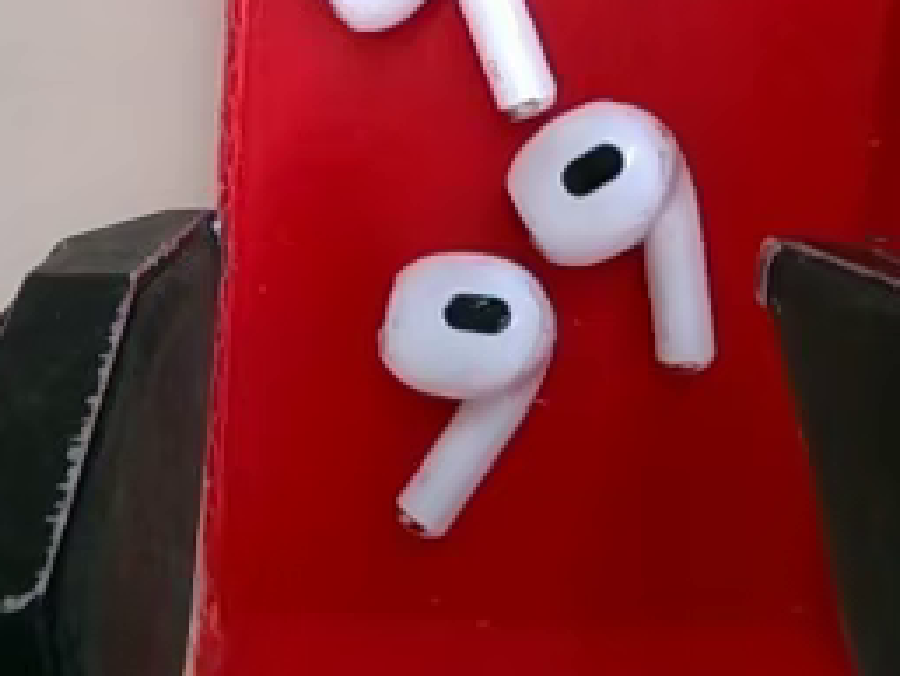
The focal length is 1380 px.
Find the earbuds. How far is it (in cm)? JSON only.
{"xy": [597, 190], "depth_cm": 13.8}
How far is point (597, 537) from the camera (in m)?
0.15
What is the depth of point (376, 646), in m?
0.15
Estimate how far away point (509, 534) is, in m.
0.15
